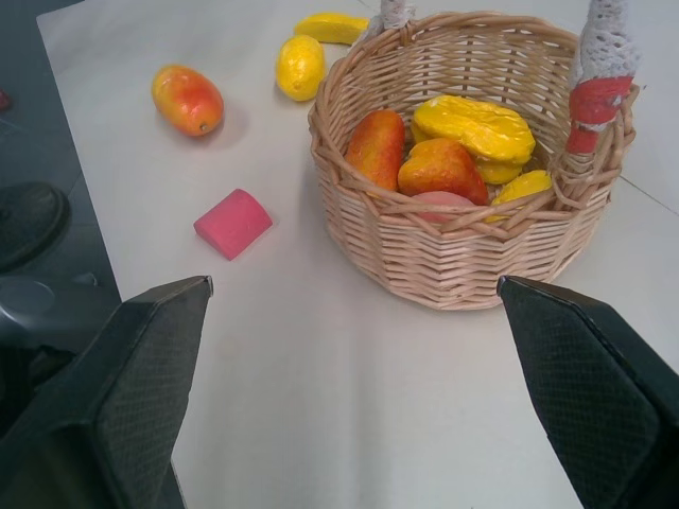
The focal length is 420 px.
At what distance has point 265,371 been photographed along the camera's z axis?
284 millimetres

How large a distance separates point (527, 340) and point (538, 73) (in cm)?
28.3

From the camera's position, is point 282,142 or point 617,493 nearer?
point 617,493

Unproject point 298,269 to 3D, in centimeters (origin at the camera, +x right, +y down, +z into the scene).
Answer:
(-2.7, 1.3, 32.5)

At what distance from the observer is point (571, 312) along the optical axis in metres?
0.074

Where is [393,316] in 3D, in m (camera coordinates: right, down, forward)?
(0.041, 0.044, 0.292)

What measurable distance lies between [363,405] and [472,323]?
0.299 ft

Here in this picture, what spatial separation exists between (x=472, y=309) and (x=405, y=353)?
52mm

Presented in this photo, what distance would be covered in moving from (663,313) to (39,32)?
2.822ft

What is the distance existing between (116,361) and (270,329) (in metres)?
0.242

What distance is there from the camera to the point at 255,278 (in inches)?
12.83

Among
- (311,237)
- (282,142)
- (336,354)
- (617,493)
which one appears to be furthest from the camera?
(282,142)

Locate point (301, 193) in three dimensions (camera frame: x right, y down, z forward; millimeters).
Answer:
(-28, -52, 367)

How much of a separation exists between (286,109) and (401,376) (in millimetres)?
300

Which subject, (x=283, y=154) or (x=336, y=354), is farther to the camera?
(x=283, y=154)

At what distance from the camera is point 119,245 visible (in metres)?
0.366

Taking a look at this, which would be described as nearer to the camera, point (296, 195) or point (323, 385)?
point (323, 385)

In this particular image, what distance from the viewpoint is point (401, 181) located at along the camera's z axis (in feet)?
0.937

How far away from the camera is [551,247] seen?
218 millimetres

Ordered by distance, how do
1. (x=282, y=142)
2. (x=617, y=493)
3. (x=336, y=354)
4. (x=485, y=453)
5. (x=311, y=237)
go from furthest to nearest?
(x=282, y=142)
(x=311, y=237)
(x=336, y=354)
(x=485, y=453)
(x=617, y=493)

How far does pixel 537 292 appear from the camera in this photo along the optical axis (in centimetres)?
8.6

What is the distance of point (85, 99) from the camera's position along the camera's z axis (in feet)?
1.641

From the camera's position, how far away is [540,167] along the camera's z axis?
320 millimetres
